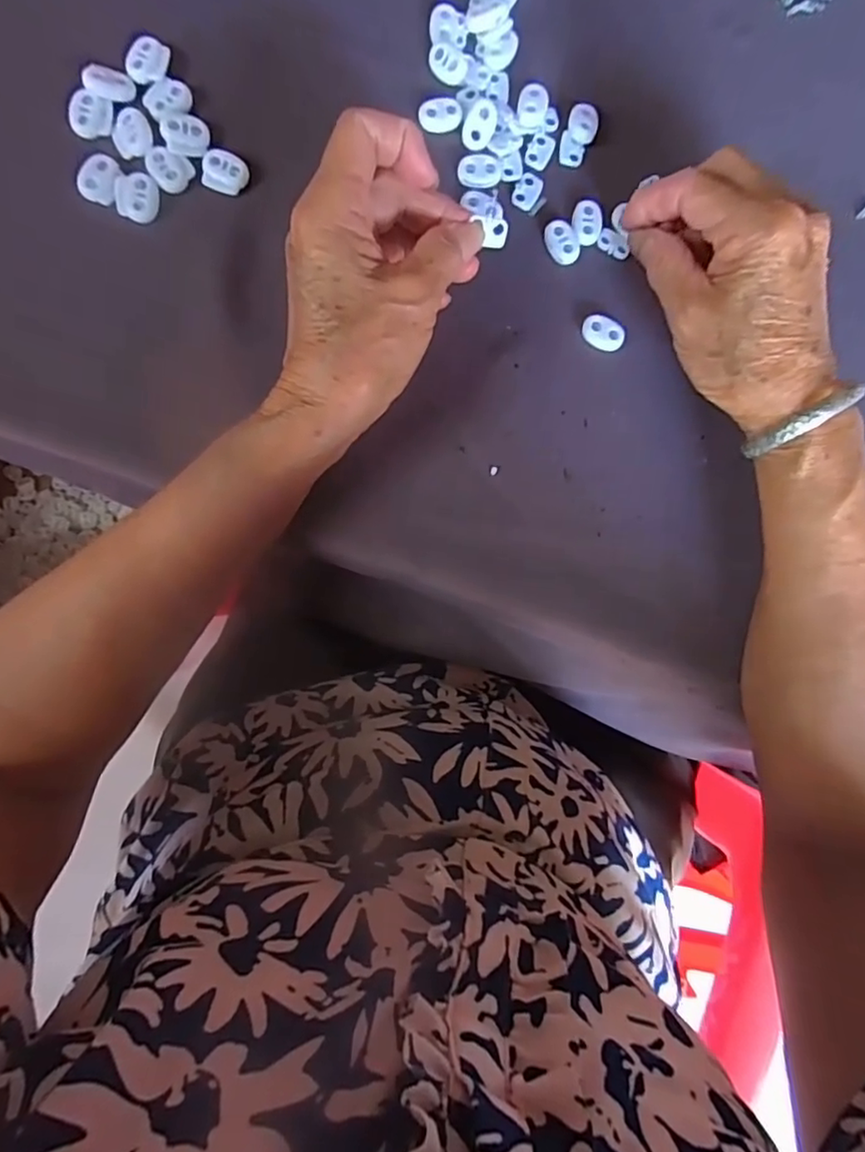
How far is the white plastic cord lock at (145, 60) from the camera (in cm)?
29.2
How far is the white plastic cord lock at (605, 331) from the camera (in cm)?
31.3
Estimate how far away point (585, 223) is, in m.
0.313
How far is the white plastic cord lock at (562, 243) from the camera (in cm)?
31.4
